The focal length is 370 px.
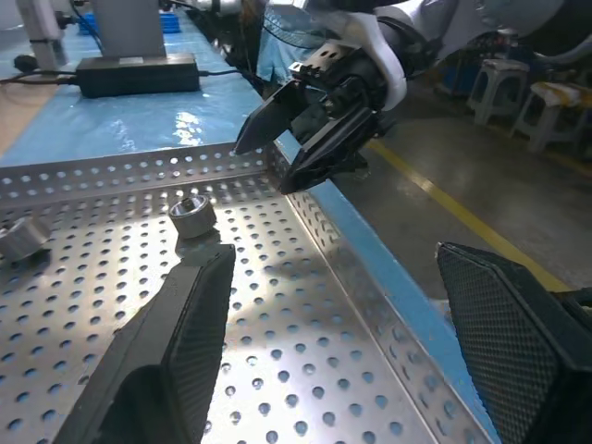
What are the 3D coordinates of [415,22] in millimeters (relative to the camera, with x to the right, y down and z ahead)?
(94, -157, 271)

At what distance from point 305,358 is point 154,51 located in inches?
27.80

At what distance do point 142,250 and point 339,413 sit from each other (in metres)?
0.189

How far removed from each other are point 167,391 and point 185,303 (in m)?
0.016

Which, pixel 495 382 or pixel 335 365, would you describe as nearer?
pixel 495 382

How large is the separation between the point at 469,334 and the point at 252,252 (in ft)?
0.669

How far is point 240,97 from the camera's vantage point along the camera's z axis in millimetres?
639

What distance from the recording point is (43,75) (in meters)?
0.749

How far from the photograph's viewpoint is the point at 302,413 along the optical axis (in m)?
0.175

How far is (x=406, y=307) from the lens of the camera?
0.769 ft

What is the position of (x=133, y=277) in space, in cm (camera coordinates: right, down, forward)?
(-11.2, 3.5, 25.7)

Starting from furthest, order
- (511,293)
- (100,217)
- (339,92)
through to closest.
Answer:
(100,217) → (339,92) → (511,293)

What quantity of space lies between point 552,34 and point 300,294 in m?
0.277

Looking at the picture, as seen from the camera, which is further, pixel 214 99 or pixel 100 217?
pixel 214 99

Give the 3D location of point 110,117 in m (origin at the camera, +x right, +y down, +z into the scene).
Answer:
(-0.273, -0.168, 0.542)

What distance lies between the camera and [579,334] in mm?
61

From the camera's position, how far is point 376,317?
211mm

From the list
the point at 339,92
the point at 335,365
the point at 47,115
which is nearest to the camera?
the point at 335,365

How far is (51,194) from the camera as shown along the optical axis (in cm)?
33.2

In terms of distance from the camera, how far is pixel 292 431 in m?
0.168

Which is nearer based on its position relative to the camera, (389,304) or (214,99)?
(389,304)

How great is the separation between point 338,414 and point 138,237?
20.6cm

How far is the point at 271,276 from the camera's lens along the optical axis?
254 mm
